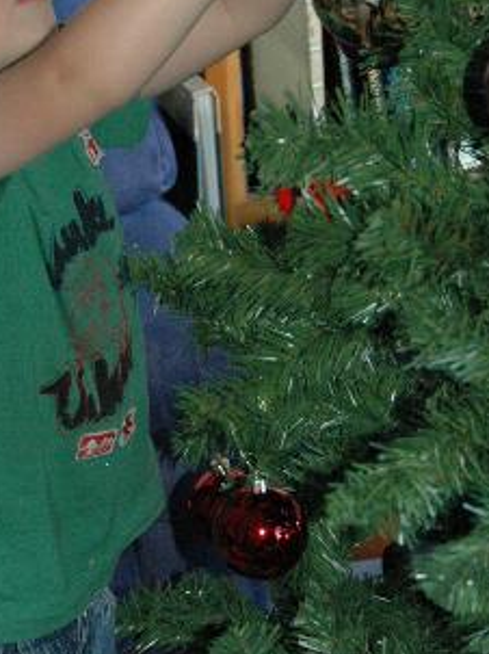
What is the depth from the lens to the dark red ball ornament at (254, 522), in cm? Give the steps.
Opposite edges: (193, 522), (306, 522)
Actual span across the line of sight ~ 6.6 cm
Span in pixels = 306 - 193 = 113 px
Focal length ~ 1750 px
Distance = focal length * actual span / span in pixels = 1750 * 6.6 / 113 = 102.2 cm
